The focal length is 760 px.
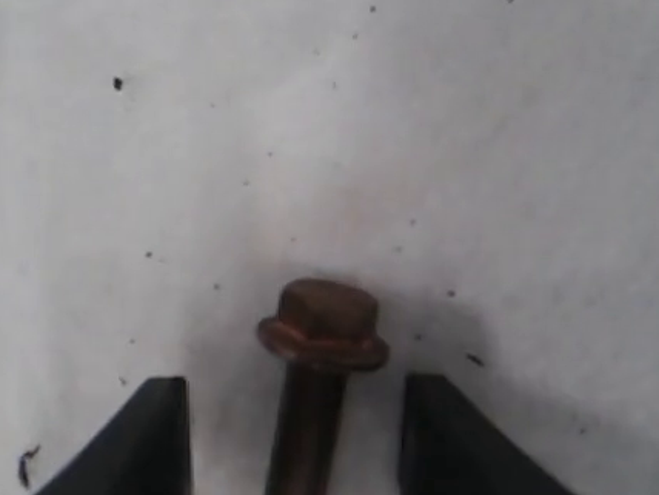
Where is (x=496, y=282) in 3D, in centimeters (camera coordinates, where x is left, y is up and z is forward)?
(-2.7, -0.6, 12.4)

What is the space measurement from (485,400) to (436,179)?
1.44 inches

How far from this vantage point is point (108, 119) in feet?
0.43

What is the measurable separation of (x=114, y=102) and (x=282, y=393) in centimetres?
5.8

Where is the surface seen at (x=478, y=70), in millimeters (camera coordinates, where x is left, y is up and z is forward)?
(-23, 28, 121)

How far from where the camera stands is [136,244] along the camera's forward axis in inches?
5.20

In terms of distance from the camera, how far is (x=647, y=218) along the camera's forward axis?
0.12 meters

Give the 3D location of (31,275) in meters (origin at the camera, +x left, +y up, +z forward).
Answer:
(0.054, -0.005, 0.136)

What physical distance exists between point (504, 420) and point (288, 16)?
0.07 meters

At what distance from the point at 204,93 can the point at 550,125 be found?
5.7 cm

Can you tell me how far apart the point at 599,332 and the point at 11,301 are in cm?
10.1

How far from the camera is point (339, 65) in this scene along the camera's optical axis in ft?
0.41

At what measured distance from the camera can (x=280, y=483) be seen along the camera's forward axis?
0.411ft

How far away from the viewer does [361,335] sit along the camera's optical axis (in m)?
0.12

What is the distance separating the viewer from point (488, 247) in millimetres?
124

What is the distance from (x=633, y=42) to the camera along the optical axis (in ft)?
0.39

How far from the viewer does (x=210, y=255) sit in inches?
5.13

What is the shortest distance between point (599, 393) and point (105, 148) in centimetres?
9.1
